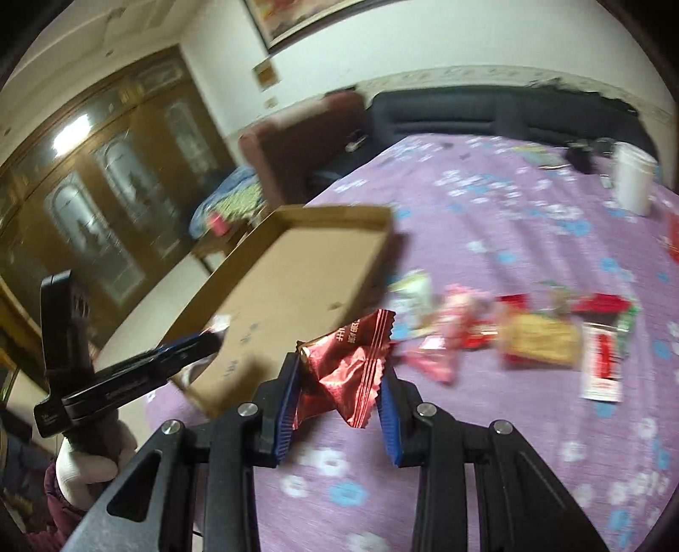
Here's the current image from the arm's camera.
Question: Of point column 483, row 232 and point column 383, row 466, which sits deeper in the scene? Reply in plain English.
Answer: Of point column 483, row 232 and point column 383, row 466, the one farther from the camera is point column 483, row 232.

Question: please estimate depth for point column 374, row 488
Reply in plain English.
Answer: The z-distance from the camera to point column 374, row 488 is 144 millimeters.

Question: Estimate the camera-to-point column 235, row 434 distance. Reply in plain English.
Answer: From where the picture was taken, point column 235, row 434 is about 65 millimeters away.

